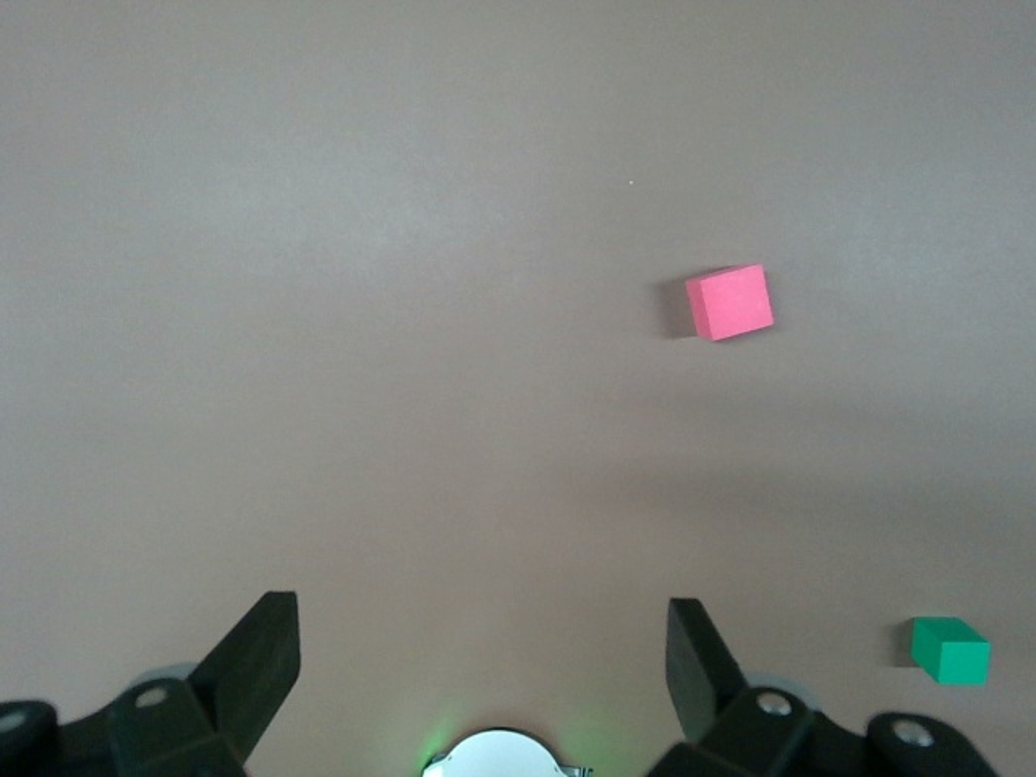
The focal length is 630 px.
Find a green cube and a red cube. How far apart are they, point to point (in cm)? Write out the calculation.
Green cube: at (951, 651), depth: about 65.3 cm
Red cube: at (729, 298), depth: about 59.1 cm
Difference across the image: about 44.1 cm
Depth difference = 65.3 - 59.1 = 6.2 cm
Total distance = sqrt(difference across the image^2 + depth difference^2) = sqrt(44.1^2 + 6.2^2) = 44.5 cm
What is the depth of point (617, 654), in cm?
72.2
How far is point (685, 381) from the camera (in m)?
0.665
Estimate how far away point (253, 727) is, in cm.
12.5
